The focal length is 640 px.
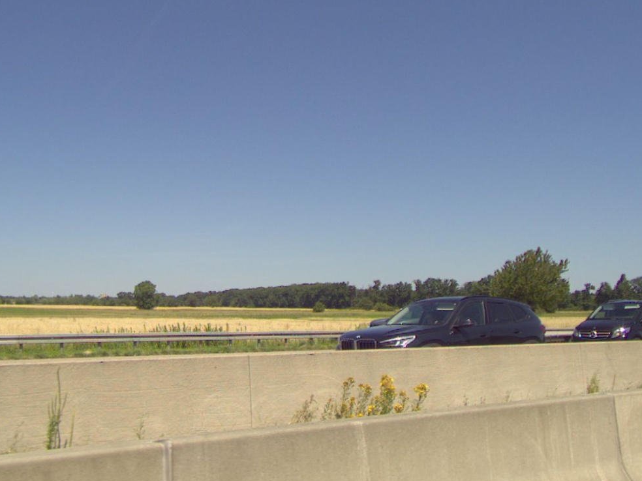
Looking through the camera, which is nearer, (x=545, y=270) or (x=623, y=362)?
(x=623, y=362)

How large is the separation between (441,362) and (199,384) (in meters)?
2.97

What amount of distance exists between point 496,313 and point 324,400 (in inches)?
357

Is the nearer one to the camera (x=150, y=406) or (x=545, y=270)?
(x=150, y=406)

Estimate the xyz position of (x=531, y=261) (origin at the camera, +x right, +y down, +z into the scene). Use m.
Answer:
(21.54, 2.18, 71.17)

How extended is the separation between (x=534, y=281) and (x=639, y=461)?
2656 inches

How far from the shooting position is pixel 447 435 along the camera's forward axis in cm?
381

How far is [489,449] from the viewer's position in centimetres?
403

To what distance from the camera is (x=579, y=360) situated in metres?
8.66

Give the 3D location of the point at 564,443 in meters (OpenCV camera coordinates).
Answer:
(1.59, 1.30, 4.46)

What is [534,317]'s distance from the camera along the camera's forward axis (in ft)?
41.8

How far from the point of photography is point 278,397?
5.68 meters

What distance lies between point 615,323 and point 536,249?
51.0 metres

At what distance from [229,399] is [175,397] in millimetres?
509

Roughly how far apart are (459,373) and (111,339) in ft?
65.5

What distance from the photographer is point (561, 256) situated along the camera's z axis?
7100 cm

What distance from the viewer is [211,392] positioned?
5.25 metres

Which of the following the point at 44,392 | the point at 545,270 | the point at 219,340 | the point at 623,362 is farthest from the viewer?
the point at 545,270

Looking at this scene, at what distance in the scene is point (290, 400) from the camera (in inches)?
226

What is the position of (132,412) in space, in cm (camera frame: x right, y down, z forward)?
(-148, 129, 480)

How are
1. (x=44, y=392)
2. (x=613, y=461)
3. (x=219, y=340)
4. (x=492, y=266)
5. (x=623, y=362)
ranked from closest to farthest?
(x=44, y=392) < (x=613, y=461) < (x=623, y=362) < (x=219, y=340) < (x=492, y=266)

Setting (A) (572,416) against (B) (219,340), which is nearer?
(A) (572,416)

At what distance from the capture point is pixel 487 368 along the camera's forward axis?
7.56 m
